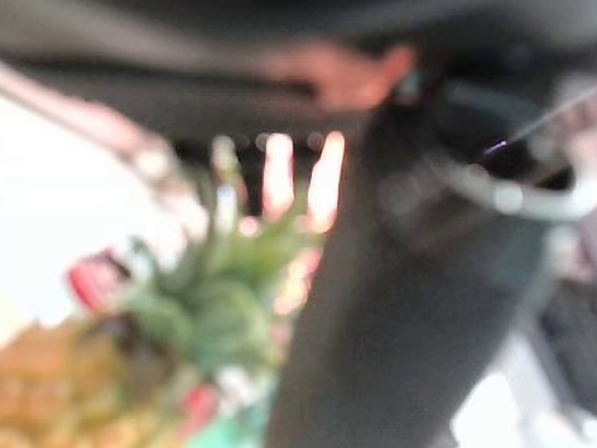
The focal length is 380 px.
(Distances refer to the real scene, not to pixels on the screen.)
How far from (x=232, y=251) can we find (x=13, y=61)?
0.095 meters

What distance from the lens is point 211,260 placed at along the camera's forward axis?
143 mm

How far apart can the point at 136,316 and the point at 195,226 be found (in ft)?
0.127

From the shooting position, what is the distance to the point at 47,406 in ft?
0.373

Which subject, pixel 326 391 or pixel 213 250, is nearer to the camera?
pixel 326 391

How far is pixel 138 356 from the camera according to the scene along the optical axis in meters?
0.128

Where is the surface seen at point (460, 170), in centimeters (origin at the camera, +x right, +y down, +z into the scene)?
(2.2, -0.7, 5.4)

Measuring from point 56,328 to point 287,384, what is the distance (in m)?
0.100

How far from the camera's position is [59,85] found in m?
0.061

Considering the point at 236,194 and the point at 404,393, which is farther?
the point at 236,194

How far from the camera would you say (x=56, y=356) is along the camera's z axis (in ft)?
0.408

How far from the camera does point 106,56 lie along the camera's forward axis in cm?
5.4

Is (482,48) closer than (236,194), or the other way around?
(482,48)

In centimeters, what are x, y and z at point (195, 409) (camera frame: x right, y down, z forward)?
(-3.7, 6.6, 12.9)

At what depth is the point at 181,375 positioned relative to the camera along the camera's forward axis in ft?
0.424

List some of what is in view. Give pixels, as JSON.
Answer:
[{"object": "fruit", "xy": [25, 438]}]

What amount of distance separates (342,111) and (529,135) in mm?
28

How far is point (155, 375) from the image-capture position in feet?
0.418
